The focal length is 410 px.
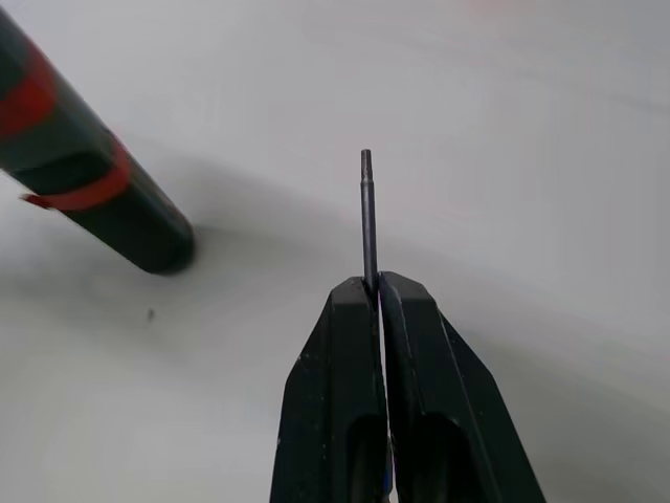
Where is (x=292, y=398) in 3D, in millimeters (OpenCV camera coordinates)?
(-6, 23, 64)

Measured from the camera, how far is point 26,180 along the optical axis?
5.81 inches

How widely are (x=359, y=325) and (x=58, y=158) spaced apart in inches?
5.23

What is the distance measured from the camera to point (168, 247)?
0.20m

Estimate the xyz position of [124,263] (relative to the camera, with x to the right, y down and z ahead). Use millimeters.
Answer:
(-109, 6, 219)

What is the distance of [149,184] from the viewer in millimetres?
188

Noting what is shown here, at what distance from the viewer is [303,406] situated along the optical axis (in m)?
0.06

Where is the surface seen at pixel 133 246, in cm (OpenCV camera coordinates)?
(-9.1, -0.3, 19.2)

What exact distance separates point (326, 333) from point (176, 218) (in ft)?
0.50

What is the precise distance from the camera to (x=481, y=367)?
0.07 meters

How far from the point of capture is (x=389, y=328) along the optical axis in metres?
0.07

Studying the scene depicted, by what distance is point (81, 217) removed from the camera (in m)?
0.17

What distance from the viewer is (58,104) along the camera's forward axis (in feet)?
0.45

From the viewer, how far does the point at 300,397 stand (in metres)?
0.06
